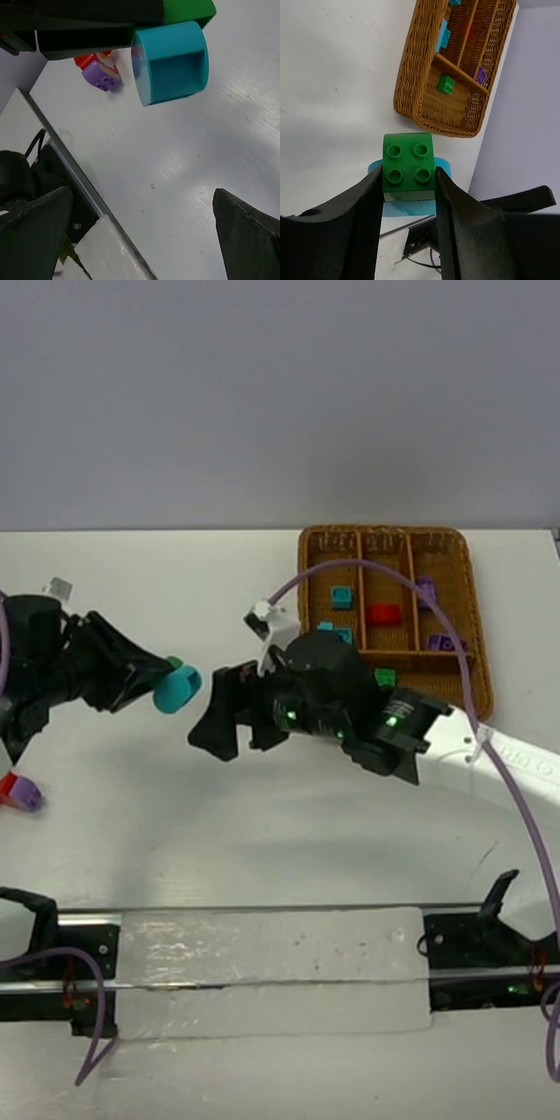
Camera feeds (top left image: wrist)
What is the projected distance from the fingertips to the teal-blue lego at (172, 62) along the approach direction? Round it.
Approximately 4cm.
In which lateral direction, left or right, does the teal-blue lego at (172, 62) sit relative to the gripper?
Right for the teal-blue lego at (172, 62).
